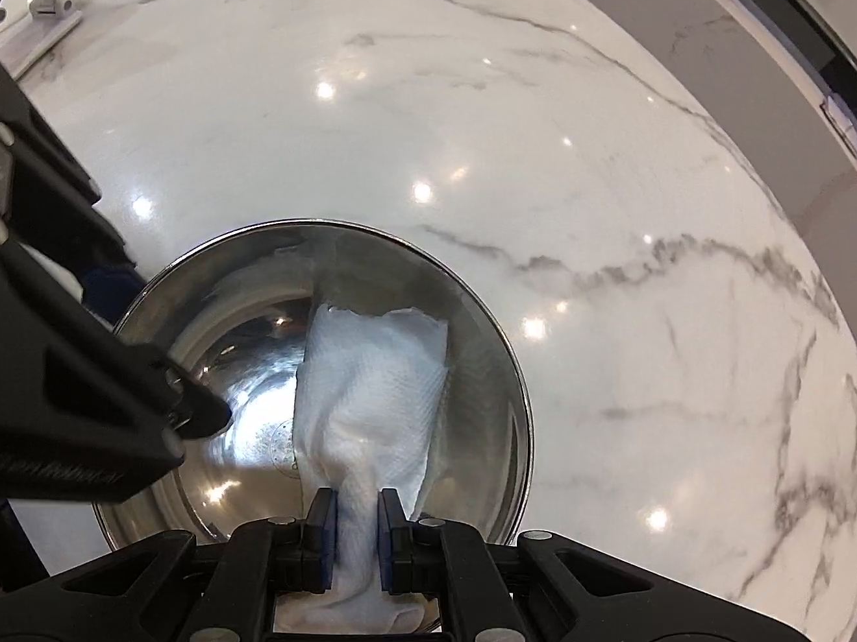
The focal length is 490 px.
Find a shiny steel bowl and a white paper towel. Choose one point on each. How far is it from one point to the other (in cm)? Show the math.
Shiny steel bowl: at (230, 310), depth ≈ 14.1 cm
White paper towel: at (370, 377), depth ≈ 14.0 cm
Difference across the image ≈ 4.6 cm
Depth difference = 14.1 − 14.0 = 0.1 cm
Straight-line distance = √(difference across the image² + depth difference²) = √(4.6² + 0.1²) = 4.6 cm
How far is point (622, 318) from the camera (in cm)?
22.8
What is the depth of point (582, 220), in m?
0.24
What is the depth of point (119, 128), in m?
0.21
